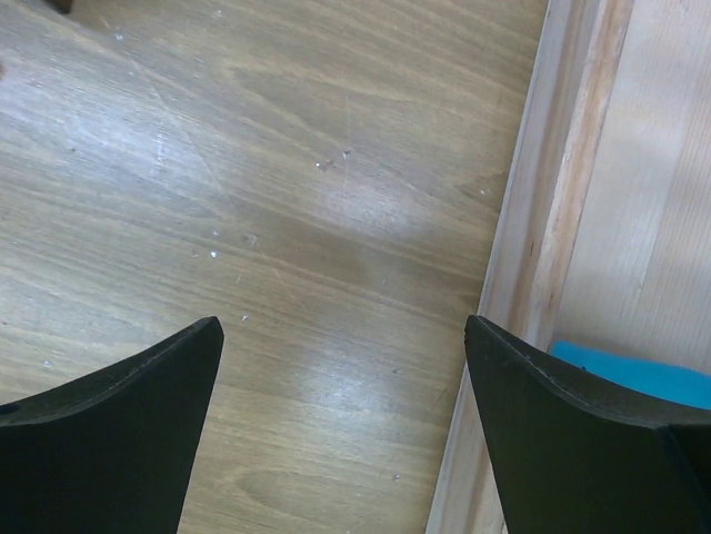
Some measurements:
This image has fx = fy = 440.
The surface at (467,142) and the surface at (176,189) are 15.9cm apart.
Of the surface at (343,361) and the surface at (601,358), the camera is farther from the surface at (343,361).
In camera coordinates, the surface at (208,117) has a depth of 22.1cm.
